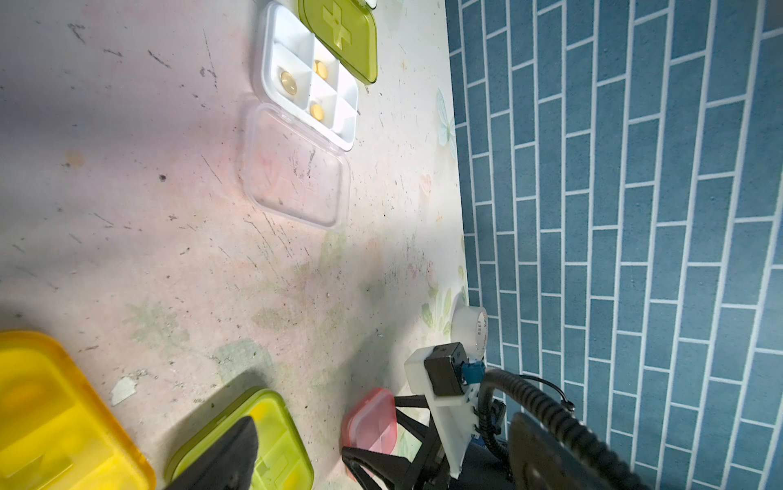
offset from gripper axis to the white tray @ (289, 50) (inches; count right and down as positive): -2.9, -5.1
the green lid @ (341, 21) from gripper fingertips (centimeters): 30.4
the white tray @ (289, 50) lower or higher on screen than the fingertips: higher
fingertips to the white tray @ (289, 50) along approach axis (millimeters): 201
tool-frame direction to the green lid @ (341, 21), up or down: up
